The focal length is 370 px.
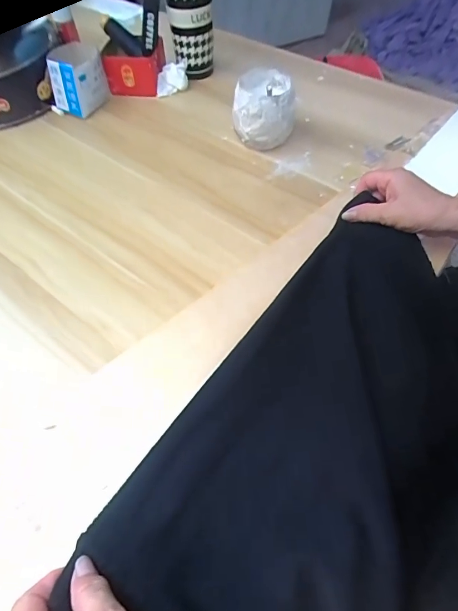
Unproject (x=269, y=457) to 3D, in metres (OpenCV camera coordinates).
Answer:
(0.033, 0.124, 0.306)

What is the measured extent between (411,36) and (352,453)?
8.629ft

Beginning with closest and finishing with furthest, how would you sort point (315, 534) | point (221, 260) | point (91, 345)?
point (315, 534) < point (91, 345) < point (221, 260)

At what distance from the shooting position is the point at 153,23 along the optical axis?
65.0 centimetres

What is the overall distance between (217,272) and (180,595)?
0.295 m

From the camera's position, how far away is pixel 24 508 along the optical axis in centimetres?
29.8

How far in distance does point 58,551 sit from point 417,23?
2.900 meters

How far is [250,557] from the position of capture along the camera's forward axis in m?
0.263

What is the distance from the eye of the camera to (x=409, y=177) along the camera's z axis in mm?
405

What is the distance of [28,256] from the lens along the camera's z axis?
464 millimetres

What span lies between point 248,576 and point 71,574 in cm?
11.6

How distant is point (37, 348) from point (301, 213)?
0.345 meters

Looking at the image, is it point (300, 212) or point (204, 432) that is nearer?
point (204, 432)

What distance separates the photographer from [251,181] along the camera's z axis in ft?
1.746

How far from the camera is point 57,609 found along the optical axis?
21.9cm

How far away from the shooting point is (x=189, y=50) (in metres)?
0.667

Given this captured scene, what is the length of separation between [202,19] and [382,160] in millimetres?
395

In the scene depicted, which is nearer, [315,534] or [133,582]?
[133,582]

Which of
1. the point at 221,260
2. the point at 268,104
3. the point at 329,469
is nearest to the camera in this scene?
the point at 329,469

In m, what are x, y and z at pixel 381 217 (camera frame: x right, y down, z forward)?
(0.168, -0.097, 0.415)

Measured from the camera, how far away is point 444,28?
2.029 metres

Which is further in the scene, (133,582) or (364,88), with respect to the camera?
(364,88)

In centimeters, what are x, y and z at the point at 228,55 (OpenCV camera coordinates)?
(-0.2, -46.6, 70.0)
